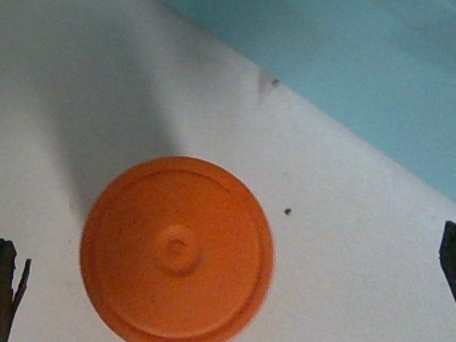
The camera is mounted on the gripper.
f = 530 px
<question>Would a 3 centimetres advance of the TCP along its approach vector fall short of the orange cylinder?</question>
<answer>no</answer>
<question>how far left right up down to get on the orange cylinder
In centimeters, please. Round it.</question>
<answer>The offset is 1 centimetre left and 2 centimetres down.</answer>
